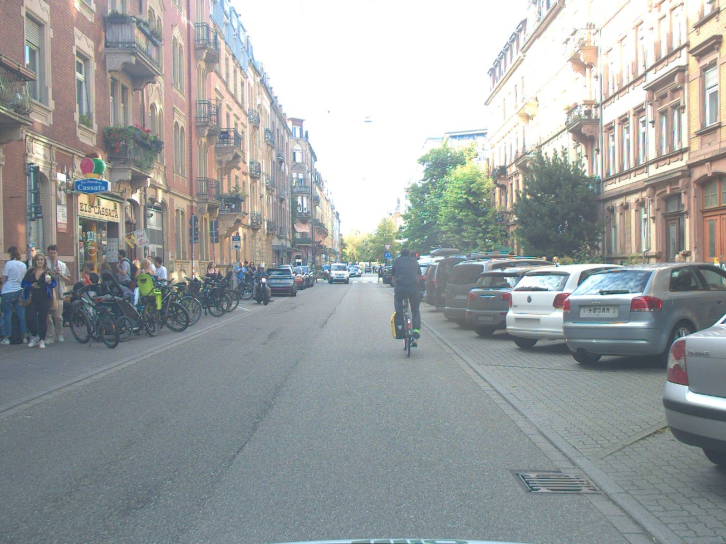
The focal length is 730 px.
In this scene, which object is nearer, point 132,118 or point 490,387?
point 490,387

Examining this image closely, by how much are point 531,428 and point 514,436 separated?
32cm

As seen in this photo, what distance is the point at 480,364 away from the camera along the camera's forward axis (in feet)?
37.9

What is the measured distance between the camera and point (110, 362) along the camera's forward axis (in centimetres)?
1169

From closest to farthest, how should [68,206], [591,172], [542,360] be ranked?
[542,360]
[68,206]
[591,172]

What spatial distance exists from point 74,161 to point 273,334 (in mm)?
8276

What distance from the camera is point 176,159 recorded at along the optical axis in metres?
32.3

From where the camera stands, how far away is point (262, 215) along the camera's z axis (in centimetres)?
5855

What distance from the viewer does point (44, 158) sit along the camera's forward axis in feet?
60.7

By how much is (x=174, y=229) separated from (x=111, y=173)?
26.0 feet

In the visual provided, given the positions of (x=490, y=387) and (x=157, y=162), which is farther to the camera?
(x=157, y=162)

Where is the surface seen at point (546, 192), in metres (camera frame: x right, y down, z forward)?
(8.97, -3.71, 35.66)

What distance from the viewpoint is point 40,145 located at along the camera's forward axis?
18213mm

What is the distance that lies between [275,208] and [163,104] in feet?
126

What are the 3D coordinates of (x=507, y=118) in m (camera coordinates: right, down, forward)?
(11.89, -12.07, 60.05)

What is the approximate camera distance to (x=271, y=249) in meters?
64.4

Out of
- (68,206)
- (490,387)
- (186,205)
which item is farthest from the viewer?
(186,205)

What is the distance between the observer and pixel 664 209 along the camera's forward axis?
29383 millimetres

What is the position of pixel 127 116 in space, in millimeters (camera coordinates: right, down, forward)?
(-8178, -5168, 25530)

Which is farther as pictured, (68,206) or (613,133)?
(613,133)

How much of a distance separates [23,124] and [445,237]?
53.5m

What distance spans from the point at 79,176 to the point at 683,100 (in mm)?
20986

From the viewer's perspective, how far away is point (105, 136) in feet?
75.1
